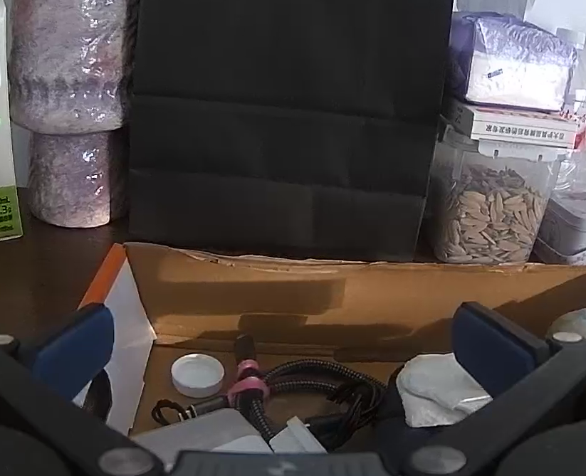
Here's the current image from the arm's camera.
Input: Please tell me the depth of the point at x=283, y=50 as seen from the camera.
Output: That's 40 centimeters.
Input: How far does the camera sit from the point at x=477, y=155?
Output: 43 centimeters or so.
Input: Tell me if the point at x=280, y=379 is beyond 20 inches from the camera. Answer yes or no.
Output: No
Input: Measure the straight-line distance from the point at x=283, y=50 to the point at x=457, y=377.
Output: I'd say 28 centimeters.
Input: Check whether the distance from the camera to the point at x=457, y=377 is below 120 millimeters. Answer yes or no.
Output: No
